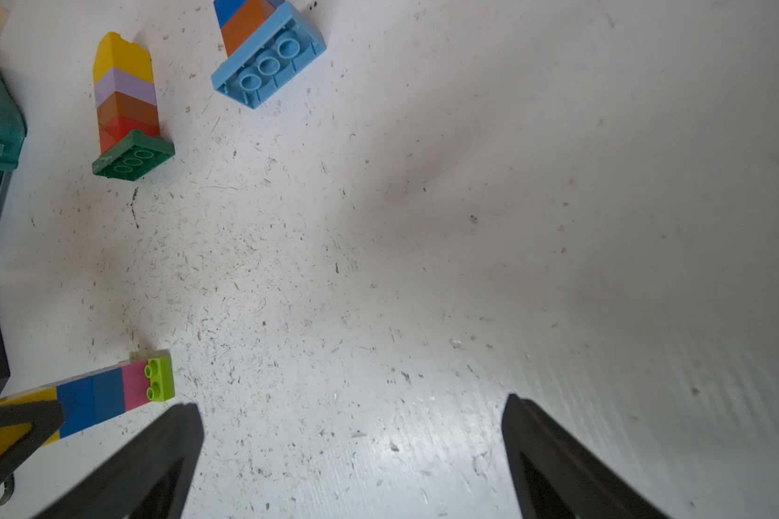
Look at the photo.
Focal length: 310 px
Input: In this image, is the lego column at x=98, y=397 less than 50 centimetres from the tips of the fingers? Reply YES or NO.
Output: YES
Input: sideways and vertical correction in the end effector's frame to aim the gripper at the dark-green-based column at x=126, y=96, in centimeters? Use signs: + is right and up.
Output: -17.7, 7.4
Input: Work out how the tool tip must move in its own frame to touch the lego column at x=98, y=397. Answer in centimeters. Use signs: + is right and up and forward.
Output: -17.9, -10.4, 9.1
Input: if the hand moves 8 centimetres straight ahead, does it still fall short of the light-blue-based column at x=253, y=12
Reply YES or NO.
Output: YES
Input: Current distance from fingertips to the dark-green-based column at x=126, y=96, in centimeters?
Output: 28.3
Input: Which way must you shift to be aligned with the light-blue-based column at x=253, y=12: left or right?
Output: left
